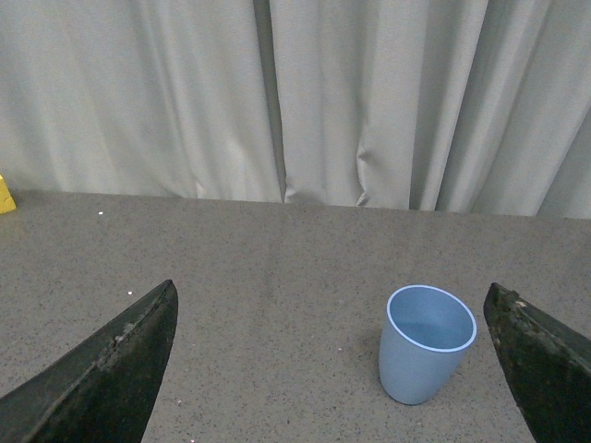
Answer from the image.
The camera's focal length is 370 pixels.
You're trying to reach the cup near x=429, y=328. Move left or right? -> It's right for the cup near x=429, y=328.
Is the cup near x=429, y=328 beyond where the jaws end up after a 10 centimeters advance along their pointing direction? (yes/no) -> Yes
